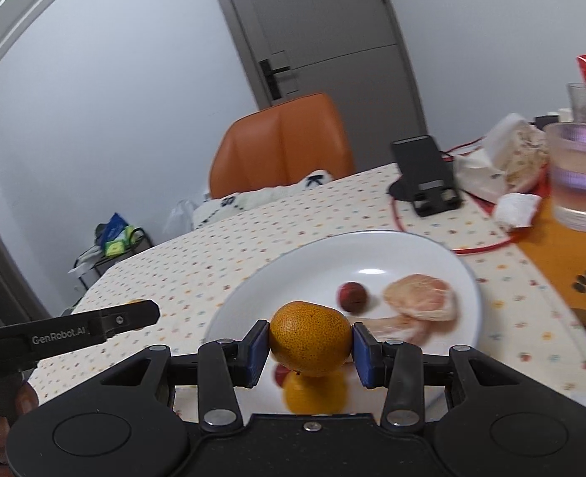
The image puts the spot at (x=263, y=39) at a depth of 144.6 centimetres.
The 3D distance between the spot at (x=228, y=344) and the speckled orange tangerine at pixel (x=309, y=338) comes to 3.6 centimetres.
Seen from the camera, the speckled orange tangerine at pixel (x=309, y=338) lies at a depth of 12.3 centimetres.
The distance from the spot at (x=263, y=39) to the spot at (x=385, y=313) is 168.0 centimetres.
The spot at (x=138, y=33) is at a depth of 138.7 centimetres.
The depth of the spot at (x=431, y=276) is 22.6 centimetres.
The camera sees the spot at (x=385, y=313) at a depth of 23.6 centimetres.
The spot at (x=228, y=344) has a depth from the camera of 10.3 centimetres.
